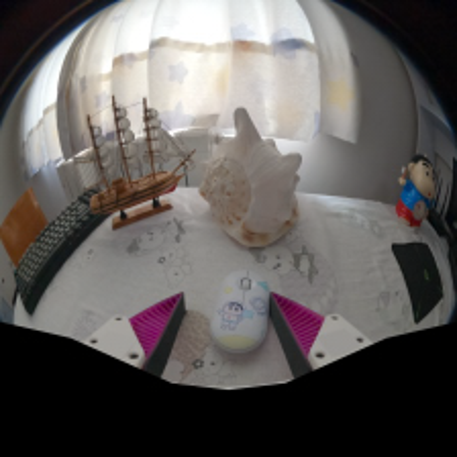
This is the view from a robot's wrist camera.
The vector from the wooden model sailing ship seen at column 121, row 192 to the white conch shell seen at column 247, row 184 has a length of 8.6 inches.
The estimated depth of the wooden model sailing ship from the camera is 10.6 inches.
